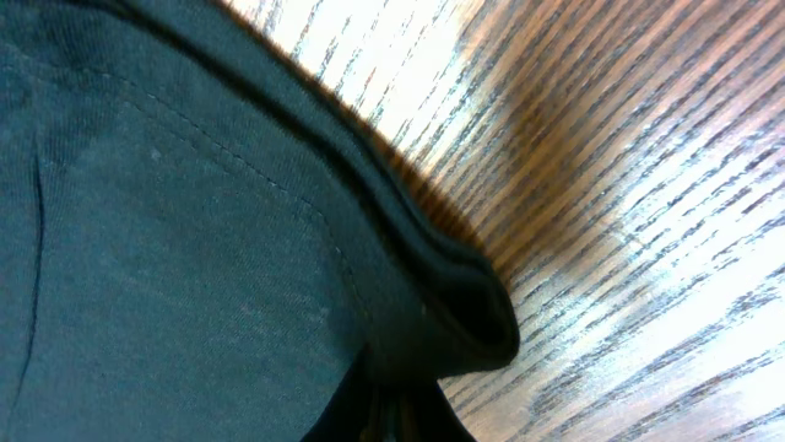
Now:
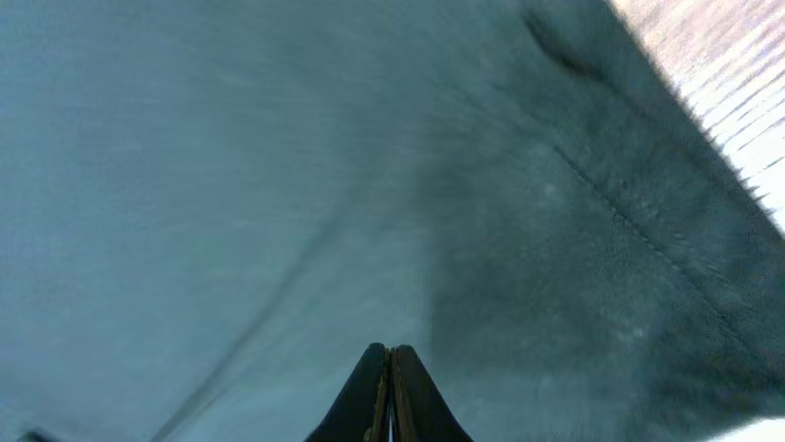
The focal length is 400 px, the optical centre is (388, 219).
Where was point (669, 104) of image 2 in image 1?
moved
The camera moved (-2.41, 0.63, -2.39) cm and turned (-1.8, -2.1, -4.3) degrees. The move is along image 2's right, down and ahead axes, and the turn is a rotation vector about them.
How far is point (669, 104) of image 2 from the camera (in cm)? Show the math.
In image 1: it moved, so can't triangulate
Estimated depth ~ 8.3 cm
